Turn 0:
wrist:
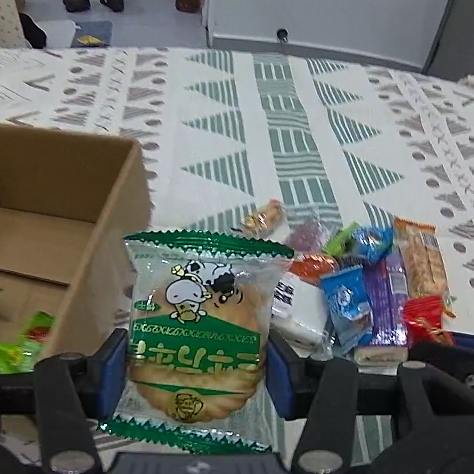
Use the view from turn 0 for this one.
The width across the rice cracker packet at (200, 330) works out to 4.5 centimetres.
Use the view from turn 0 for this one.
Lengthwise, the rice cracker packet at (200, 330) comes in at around 6.3 centimetres.
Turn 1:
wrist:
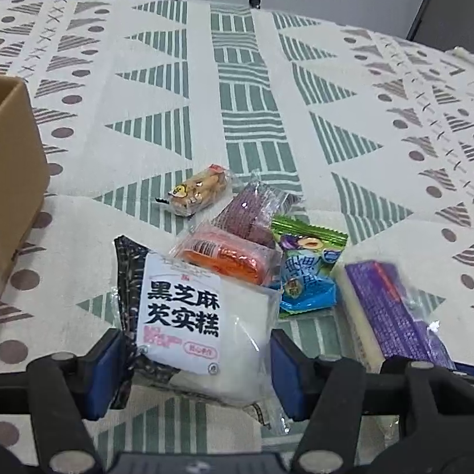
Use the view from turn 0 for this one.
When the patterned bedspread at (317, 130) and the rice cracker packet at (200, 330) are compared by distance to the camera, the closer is the rice cracker packet.
